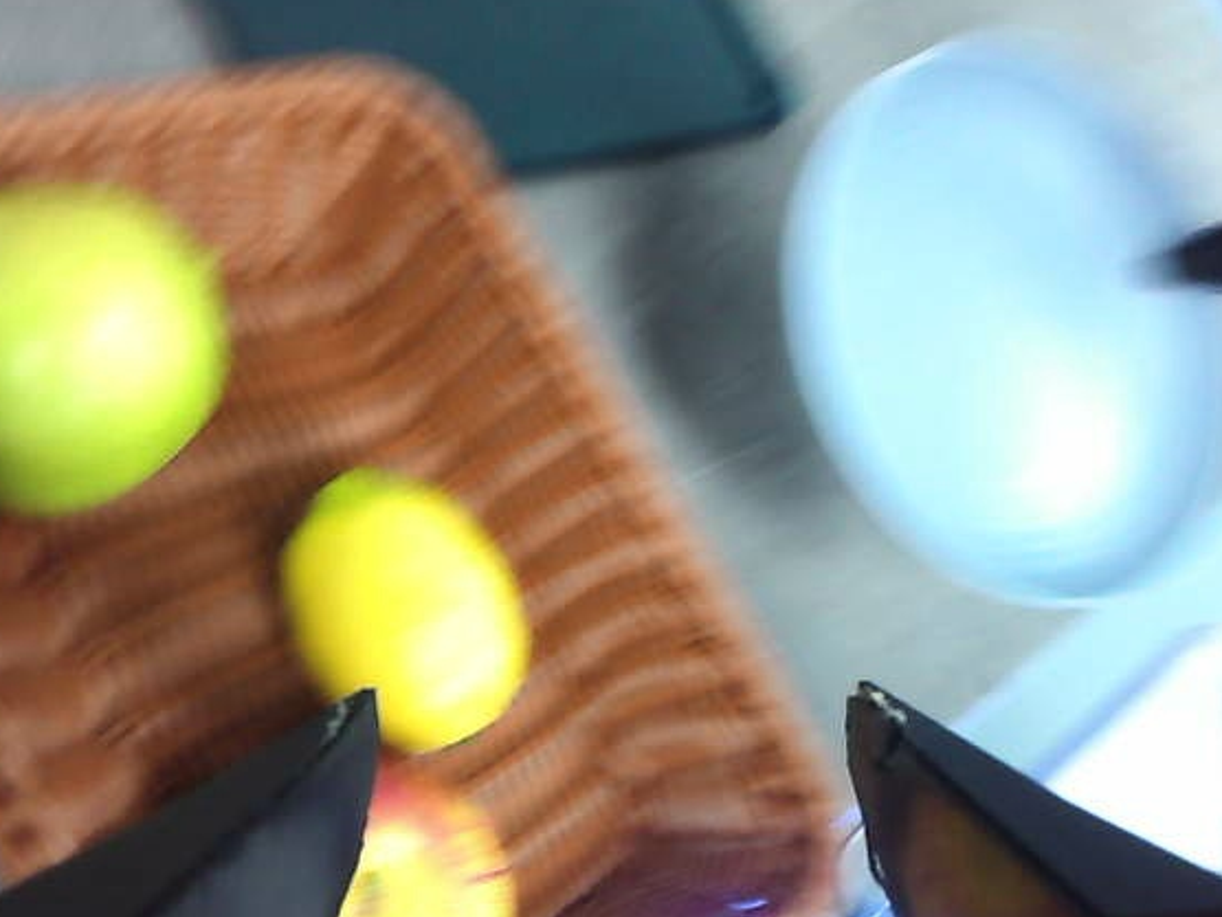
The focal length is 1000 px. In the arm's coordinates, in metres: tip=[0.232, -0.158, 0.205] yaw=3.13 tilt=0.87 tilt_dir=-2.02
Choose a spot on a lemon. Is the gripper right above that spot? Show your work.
Lemon: at (403, 594)
Where the gripper would land: (382, 822)
Gap right in the image ≈ 0.001 m
Gap up in the image ≈ 0.058 m
Image right, in the arm's axes = (cos(yaw), sin(yaw)) = (cos(3.13), sin(3.13)) = (-1.000, 0.012)
Image up, in the arm's axes = (-sin(yaw), cos(yaw)) = (-0.012, -1.000)
Move = gap right × image right + gap up × image up = 0.001 × (-1.000, 0.012) + 0.058 × (-0.012, -1.000) = (-0.002, -0.058) m
Target = tip + move = (0.232, -0.158) + (-0.002, -0.058) = (0.230, -0.216) m
Length of the move = √((-0.002)² + (-0.058)²) = 0.058 m
Lined up (within 0.02 m)? 0.058 ≥ 0.02, so no
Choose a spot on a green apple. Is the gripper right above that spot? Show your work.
Green apple: at (64, 319)
Where the gripper would land: (382, 822)
Gap right in the image ≈ -0.085 m
Gap up in the image ≈ 0.105 m
Image right, in the arm's axes = (cos(yaw), sin(yaw)) = (cos(3.13), sin(3.13)) = (-1.000, 0.012)
Image up, in the arm's axes = (-sin(yaw), cos(yaw)) = (-0.012, -1.000)
Move = gap right × image right + gap up × image up = -0.085 × (-1.000, 0.012) + 0.105 × (-0.012, -1.000) = (0.084, -0.106) m
Target = tip + move = (0.232, -0.158) + (0.084, -0.106) = (0.316, -0.264) m
Length of the move = √(0.084² + (-0.106)²) = 0.135 m
Lined up (within 0.02 m)? 0.135 ≥ 0.02, so no
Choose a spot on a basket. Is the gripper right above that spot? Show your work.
Basket: at (100, 658)
Where the gripper would land: (382, 822)
Gap right in the image ≈ -0.067 m
Gap up in the image ≈ 0.046 m
Image right, in the arm's axes = (cos(yaw), sin(yaw)) = (cos(3.13), sin(3.13)) = (-1.000, 0.012)
Image up, in the arm's axes = (-sin(yaw), cos(yaw)) = (-0.012, -1.000)
Move = gap right × image right + gap up × image up = -0.067 × (-1.000, 0.012) + 0.046 × (-0.012, -1.000) = (0.066, -0.047) m
Target = tip + move = (0.232, -0.158) + (0.066, -0.047) = (0.298, -0.205) m
Length of the move = √(0.066² + (-0.047)²) = 0.081 m
Lined up (within 0.02 m)? 0.081 ≥ 0.02, so no
